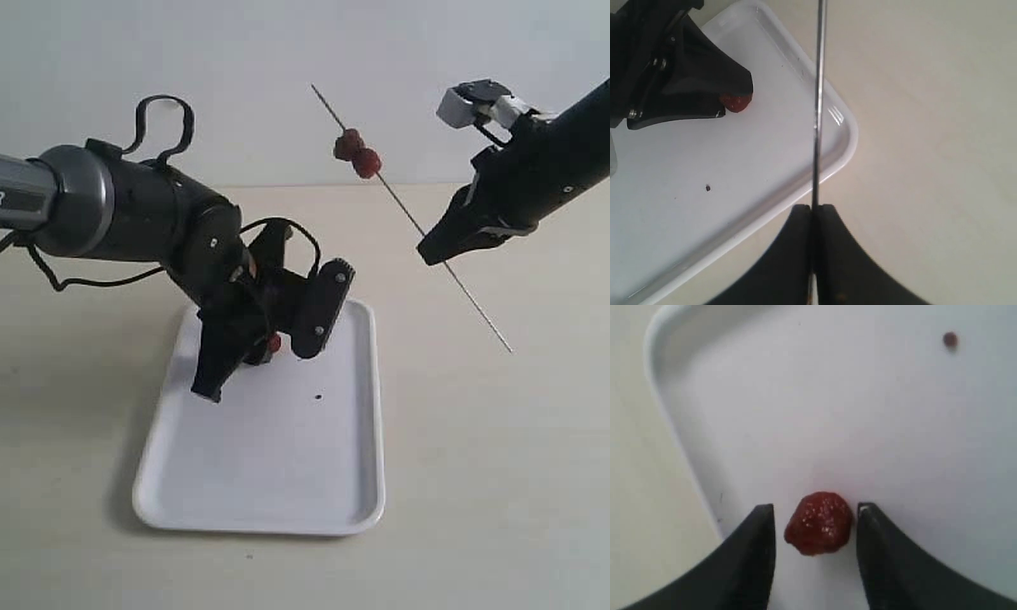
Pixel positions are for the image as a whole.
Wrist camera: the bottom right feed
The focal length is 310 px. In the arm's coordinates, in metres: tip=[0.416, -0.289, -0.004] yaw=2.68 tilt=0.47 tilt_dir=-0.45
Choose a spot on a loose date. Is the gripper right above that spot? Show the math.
Loose date: at (819, 523)
Where the gripper would land: (818, 524)
Gap right in the picture ~ 0.000 m
Gap up in the picture ~ 0.000 m
Picture right, in the arm's axes = (cos(yaw), sin(yaw)) = (cos(2.68), sin(2.68)) = (-0.895, 0.445)
Picture up, in the arm's axes = (-sin(yaw), cos(yaw)) = (-0.445, -0.895)
Move = gap right * picture right + gap up * picture up = 0.000 * (-0.895, 0.445) + 0.000 * (-0.445, -0.895) = (0.000, 0.000) m
New position = tip + move = (0.416, -0.289) + (0.000, 0.000) = (0.416, -0.289) m
Length of the move = sqrt(0.000**2 + 0.000**2) = 0.000 m
Lined up (within 0.02 m)? 0.000 < 0.02, so yes
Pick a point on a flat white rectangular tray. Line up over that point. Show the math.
Flat white rectangular tray: at (769, 400)
Where the gripper would land: (818, 524)
Gap right in the picture ~ -0.029 m
Gap up in the picture ~ 0.043 m
Picture right, in the arm's axes = (cos(yaw), sin(yaw)) = (cos(2.68), sin(2.68)) = (-0.895, 0.445)
Picture up, in the arm's axes = (-sin(yaw), cos(yaw)) = (-0.445, -0.895)
Move = gap right * picture right + gap up * picture up = -0.029 * (-0.895, 0.445) + 0.043 * (-0.445, -0.895) = (0.007, -0.051) m
New position = tip + move = (0.416, -0.289) + (0.007, -0.051) = (0.423, -0.340) m
Length of the move = sqrt(0.007**2 + (-0.051)**2) = 0.051 m
Already lined up (within 0.02 m)? 0.051 >= 0.02, so no
